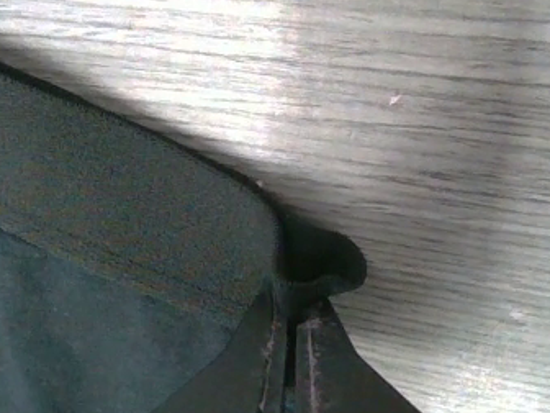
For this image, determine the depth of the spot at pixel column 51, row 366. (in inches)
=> Estimated at 7.2in.
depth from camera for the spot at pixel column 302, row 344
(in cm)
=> Roughly 11.5cm from the viewpoint.
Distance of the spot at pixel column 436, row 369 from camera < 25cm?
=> yes
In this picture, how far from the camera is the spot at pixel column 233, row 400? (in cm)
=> Close to 8.8cm.
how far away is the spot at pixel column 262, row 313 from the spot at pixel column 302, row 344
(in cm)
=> Best guess: 1.4cm.
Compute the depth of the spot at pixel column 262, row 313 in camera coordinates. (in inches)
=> Estimated at 5.0in.
